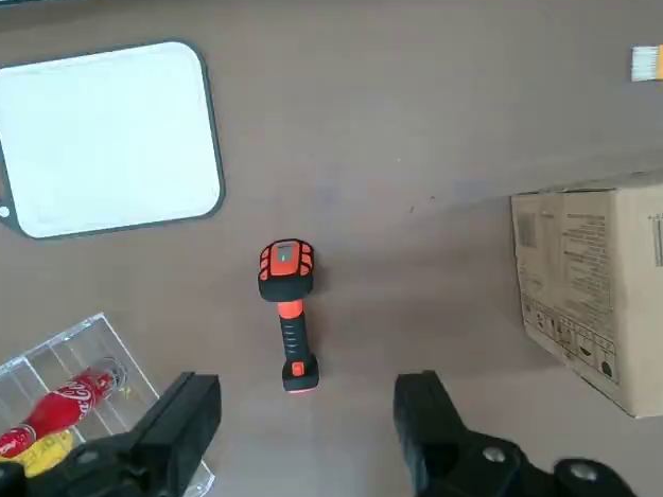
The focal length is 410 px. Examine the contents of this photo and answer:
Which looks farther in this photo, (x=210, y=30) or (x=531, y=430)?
(x=531, y=430)

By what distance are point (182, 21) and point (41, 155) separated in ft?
0.913

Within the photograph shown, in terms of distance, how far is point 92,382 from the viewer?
554 mm

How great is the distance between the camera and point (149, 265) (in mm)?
602

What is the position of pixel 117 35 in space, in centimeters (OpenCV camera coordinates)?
(-29.6, -29.4, 56.7)

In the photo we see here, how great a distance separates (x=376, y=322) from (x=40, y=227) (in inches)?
20.10

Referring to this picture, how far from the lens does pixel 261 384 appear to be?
614mm

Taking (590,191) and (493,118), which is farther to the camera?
(493,118)

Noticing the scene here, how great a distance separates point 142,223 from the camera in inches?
23.36

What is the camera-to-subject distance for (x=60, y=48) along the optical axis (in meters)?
0.573

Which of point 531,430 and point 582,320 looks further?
point 531,430

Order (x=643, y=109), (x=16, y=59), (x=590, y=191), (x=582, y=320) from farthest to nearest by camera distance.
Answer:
(x=16, y=59) → (x=643, y=109) → (x=582, y=320) → (x=590, y=191)

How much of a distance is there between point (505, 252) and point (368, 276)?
0.640 feet

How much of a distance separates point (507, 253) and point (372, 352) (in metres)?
0.238

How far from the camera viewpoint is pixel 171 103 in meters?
0.571

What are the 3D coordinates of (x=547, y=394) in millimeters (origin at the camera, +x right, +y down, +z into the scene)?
(318, 216, 594)

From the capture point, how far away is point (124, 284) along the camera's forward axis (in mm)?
608

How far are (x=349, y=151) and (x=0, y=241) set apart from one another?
1.749 ft

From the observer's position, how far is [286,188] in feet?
1.895

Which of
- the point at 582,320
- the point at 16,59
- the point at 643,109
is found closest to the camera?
the point at 582,320

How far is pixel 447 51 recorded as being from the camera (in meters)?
0.546

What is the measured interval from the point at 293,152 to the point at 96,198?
0.295 m

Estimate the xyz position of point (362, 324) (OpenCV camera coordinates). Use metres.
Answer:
(0.045, 0.111, 0.594)
